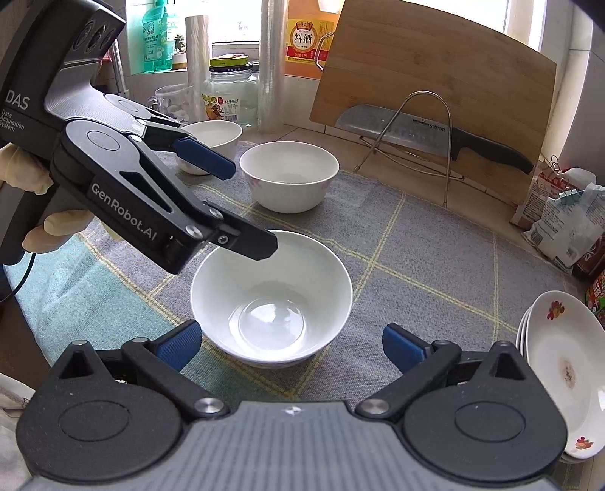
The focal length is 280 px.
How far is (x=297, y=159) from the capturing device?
34.3 centimetres

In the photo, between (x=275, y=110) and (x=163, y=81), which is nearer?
(x=275, y=110)

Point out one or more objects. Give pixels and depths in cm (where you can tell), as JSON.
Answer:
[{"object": "glass jar", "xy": [227, 98]}, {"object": "plain white bowl", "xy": [272, 295], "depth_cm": 22.8}]

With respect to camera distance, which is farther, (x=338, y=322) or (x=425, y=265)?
(x=425, y=265)

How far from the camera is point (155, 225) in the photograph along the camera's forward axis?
9.2 cm

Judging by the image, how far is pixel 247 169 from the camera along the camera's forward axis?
308 millimetres

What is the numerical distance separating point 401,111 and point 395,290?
256mm

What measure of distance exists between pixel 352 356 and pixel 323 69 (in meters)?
0.409

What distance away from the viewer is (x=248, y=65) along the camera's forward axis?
41.8 centimetres

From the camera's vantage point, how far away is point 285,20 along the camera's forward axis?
13.57 inches

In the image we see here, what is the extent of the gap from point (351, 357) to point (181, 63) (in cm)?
78.2

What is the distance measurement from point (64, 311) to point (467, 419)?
30.6 centimetres

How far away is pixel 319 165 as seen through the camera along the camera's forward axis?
331 millimetres

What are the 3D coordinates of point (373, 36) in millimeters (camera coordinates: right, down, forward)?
(121, -335, 312)

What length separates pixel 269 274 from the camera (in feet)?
0.745

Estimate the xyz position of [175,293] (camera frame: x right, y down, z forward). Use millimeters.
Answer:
(-105, 31, 236)

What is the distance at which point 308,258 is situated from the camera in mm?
215

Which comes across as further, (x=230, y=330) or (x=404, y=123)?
(x=404, y=123)
